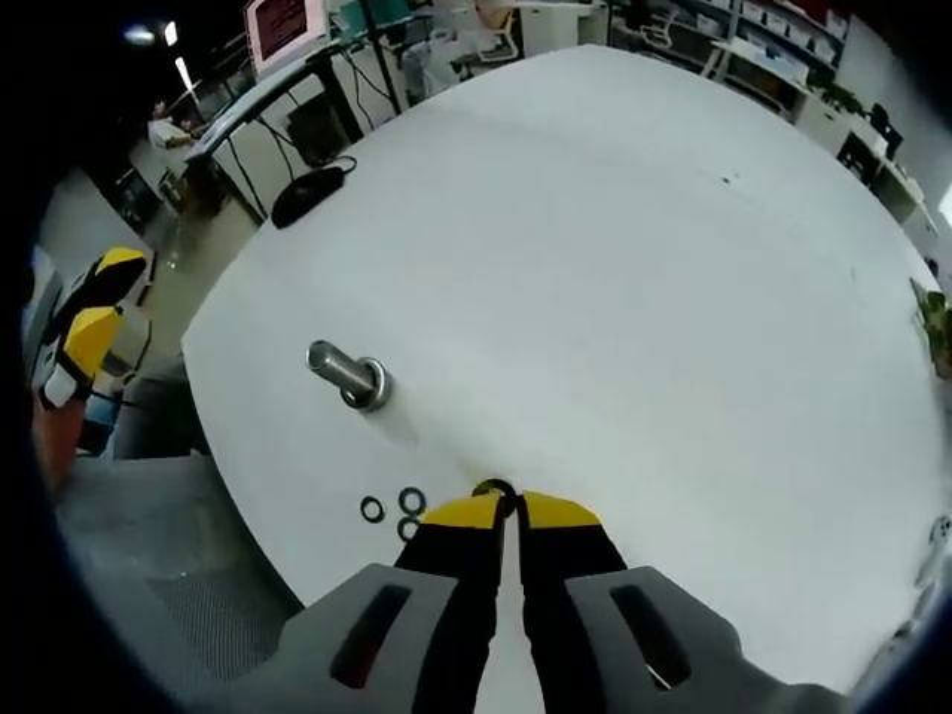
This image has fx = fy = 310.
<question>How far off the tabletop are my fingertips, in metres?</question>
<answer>~0.055 metres</answer>
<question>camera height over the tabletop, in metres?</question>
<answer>~0.195 metres</answer>
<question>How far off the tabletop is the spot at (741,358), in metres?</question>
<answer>~0.000 metres</answer>
